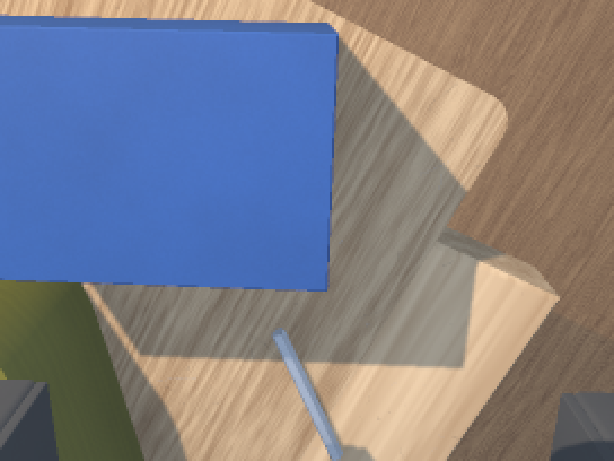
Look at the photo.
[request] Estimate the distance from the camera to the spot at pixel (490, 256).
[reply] ~21.9 cm
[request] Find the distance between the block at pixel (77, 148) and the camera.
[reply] ~11.1 cm
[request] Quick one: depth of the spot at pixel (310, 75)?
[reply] ~10.4 cm
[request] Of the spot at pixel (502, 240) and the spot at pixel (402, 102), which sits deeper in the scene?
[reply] The spot at pixel (502, 240)
